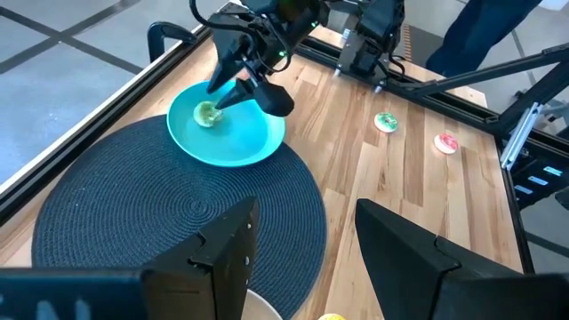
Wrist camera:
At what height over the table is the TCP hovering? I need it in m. 0.305
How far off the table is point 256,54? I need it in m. 0.161
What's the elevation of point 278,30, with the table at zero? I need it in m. 0.200
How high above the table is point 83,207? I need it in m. 0.000
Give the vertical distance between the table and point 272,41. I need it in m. 0.181
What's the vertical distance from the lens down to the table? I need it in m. 0.398
